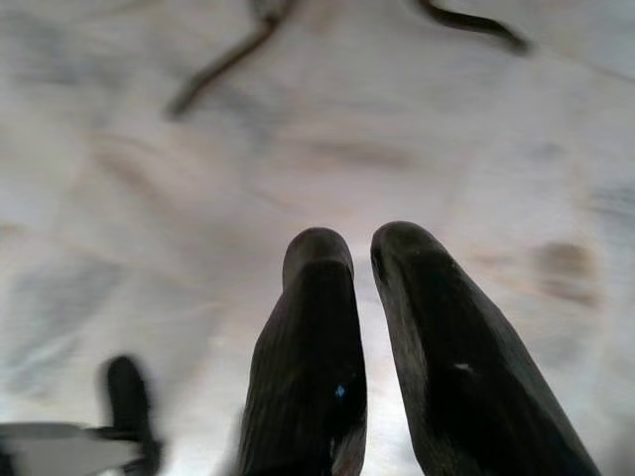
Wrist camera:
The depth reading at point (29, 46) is 785 mm.
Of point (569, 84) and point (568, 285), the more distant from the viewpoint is point (569, 84).
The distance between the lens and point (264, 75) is 734 mm.
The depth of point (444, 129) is 707 mm.
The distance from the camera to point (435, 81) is 724 mm.
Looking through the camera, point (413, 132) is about 709 mm away.
